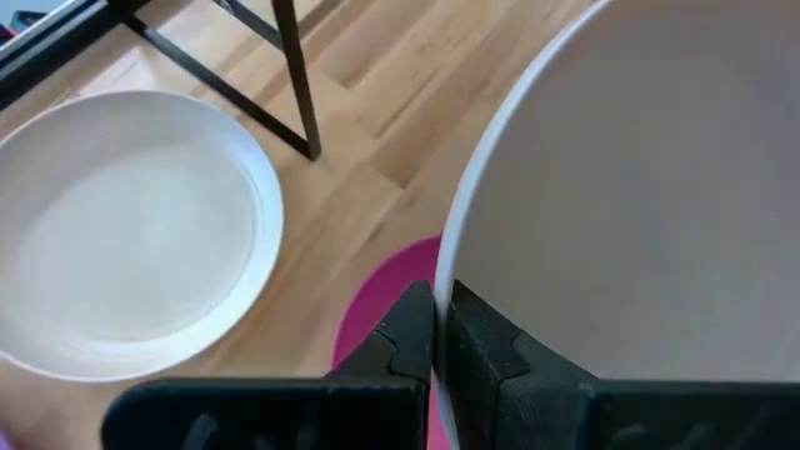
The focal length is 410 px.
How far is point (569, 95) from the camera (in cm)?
11.0
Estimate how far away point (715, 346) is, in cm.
14.6
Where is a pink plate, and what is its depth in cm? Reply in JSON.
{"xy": [409, 266], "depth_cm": 29.8}
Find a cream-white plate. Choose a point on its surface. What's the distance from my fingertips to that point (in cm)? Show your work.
Where the fingertips would meet: pixel (440, 299), depth: about 11.0 cm
Cream-white plate: pixel (143, 205), depth: about 29.5 cm
Ahead = object depth - fingertip depth = 29.5 - 11.0 = 18.5 cm
Right of the fingertips: about -20.1 cm
Down from the fingertips: about -3.6 cm
Total distance = sqrt(ahead^2 + right^2 + down^2) = sqrt(18.5^2 + (-20.1)^2 + (-3.6)^2) = 27.6 cm
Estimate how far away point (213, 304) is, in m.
0.28
